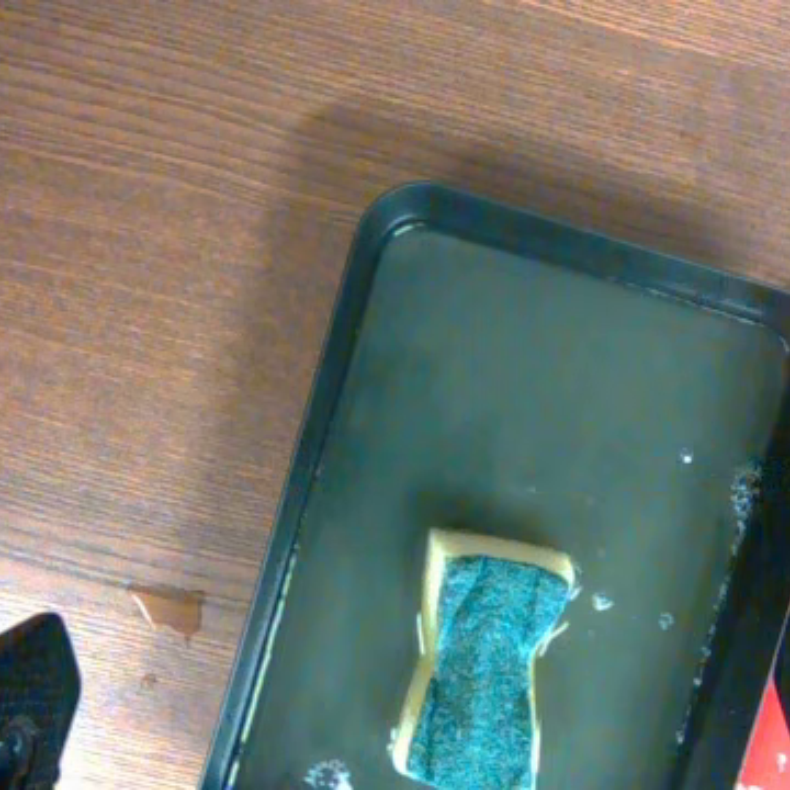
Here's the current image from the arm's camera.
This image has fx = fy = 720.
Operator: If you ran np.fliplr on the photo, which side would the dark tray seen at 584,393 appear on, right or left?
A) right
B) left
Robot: B
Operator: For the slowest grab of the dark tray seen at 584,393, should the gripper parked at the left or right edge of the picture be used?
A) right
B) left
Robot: B
